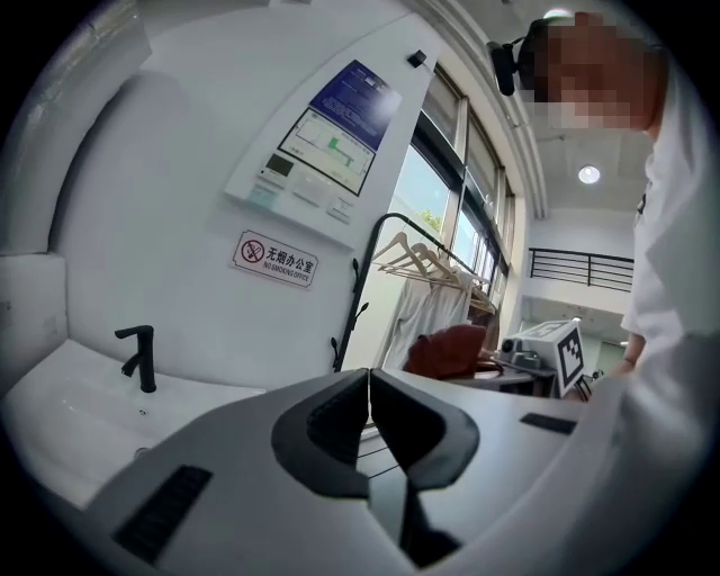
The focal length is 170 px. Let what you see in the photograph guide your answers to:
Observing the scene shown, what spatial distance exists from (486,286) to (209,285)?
2989 millimetres

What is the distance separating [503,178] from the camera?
2.51 m

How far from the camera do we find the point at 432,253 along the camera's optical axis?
0.68 metres

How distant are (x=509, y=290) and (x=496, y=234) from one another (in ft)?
4.60

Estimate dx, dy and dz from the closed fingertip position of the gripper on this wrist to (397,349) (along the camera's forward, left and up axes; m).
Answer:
(0.763, -0.178, -0.290)

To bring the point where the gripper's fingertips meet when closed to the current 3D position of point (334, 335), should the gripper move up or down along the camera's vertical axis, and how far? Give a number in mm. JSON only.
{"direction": "down", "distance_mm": 124}

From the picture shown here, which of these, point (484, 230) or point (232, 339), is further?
point (484, 230)

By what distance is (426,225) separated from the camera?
4.408 feet

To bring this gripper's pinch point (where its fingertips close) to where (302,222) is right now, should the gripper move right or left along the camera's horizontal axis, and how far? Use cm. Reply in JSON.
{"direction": "left", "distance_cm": 18.5}

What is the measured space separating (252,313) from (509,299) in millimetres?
3894

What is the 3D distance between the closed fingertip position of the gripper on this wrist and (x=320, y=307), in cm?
47.9

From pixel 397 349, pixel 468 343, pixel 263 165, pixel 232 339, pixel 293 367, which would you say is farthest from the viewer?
pixel 397 349

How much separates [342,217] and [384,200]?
21.1 centimetres

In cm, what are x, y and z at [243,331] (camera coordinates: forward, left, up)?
(43.7, 35.9, -13.6)

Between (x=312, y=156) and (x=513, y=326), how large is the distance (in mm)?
4143

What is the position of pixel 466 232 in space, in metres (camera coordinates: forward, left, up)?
(1.725, -1.185, 0.620)

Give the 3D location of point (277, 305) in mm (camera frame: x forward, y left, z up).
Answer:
(491, 267, -60)

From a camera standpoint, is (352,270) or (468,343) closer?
(468,343)

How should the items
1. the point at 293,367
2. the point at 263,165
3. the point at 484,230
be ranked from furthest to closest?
the point at 484,230 > the point at 293,367 > the point at 263,165

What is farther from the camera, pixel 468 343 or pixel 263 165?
pixel 263 165

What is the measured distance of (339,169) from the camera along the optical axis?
0.49m

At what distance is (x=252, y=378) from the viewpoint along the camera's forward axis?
0.45 m

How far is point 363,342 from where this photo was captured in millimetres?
965

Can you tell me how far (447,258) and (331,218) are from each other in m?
0.70

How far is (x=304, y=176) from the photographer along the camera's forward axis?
17.05 inches

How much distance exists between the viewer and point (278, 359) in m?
0.50

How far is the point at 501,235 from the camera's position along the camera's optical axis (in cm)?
240.2
